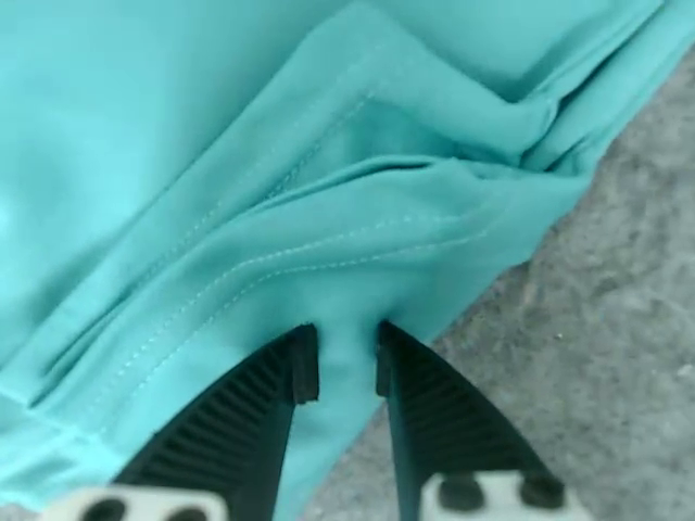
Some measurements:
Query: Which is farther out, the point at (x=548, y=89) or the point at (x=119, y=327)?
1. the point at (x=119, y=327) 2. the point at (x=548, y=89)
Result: 1. the point at (x=119, y=327)
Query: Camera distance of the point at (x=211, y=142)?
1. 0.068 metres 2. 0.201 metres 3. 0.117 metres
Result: 3. 0.117 metres
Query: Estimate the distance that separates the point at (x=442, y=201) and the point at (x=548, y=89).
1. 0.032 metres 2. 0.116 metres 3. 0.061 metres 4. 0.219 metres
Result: 1. 0.032 metres
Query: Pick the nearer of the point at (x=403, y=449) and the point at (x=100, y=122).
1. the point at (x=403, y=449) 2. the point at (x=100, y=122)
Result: 1. the point at (x=403, y=449)
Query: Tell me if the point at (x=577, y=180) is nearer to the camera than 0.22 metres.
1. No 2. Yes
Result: 2. Yes
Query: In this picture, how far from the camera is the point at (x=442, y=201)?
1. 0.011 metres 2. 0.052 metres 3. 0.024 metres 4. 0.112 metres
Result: 4. 0.112 metres
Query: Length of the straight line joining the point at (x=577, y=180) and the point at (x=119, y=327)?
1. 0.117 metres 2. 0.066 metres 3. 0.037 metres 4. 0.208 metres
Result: 1. 0.117 metres
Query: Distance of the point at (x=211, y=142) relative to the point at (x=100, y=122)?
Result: 0.026 metres
